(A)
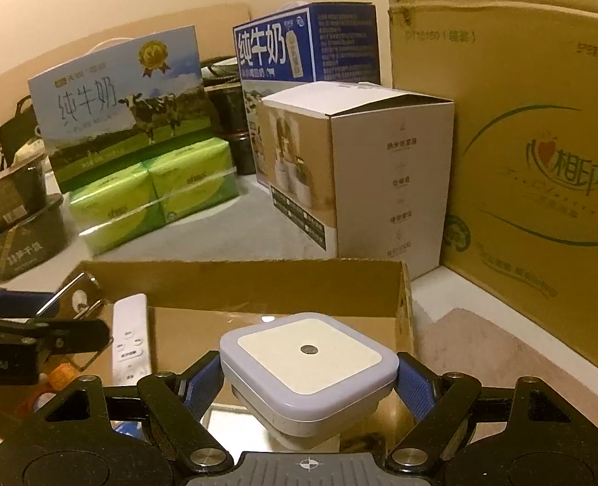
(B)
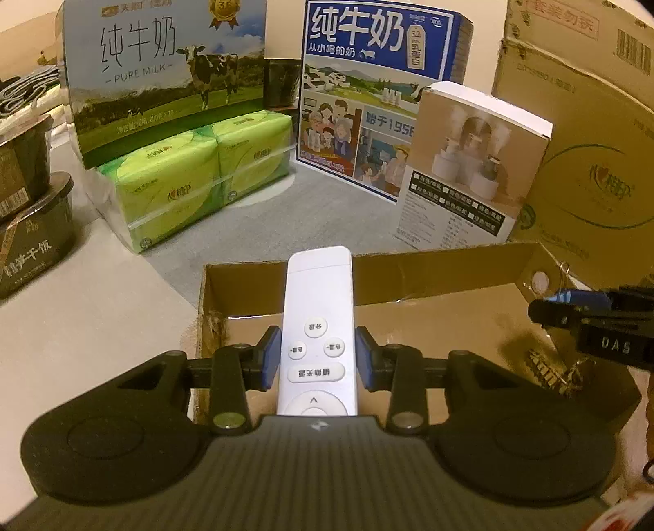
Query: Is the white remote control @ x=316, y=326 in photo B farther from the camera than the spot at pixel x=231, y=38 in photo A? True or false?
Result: false
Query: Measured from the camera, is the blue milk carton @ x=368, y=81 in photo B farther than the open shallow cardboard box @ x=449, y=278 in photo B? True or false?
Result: true
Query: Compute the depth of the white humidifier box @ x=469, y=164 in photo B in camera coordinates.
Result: roughly 253 mm
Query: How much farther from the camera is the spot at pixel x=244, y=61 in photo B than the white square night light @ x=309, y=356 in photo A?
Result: 217 mm
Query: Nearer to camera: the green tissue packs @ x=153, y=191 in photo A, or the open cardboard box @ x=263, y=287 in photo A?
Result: the open cardboard box
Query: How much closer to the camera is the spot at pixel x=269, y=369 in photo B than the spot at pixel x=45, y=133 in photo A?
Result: 289 mm
